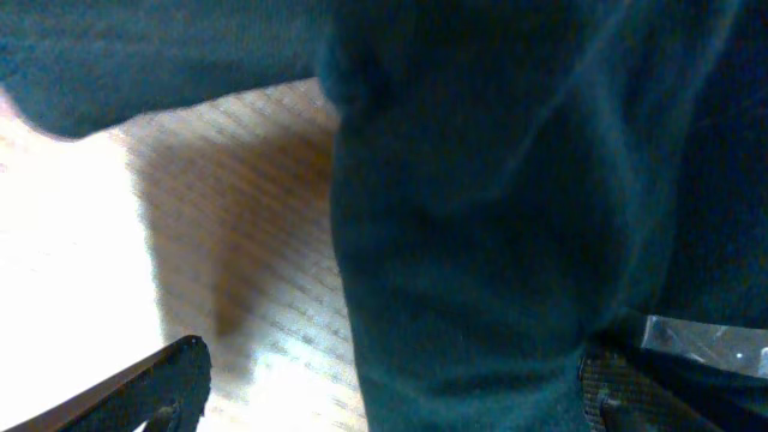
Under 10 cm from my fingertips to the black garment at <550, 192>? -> Yes.
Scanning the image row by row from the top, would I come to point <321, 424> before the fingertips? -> No.
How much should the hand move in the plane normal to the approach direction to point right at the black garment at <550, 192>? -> Right by 3.9 cm; up by 3.7 cm.
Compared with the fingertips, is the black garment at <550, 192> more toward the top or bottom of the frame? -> Top.
